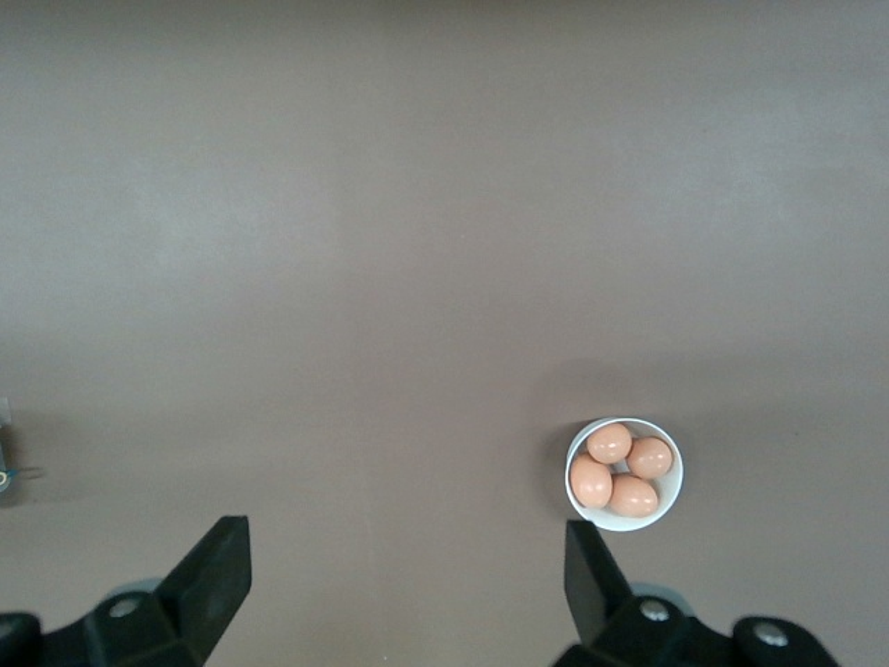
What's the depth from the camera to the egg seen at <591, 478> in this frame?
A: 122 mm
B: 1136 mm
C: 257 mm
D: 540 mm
D
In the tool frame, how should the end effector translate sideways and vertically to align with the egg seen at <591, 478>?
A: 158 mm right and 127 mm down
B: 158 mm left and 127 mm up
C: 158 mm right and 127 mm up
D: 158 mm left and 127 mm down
A
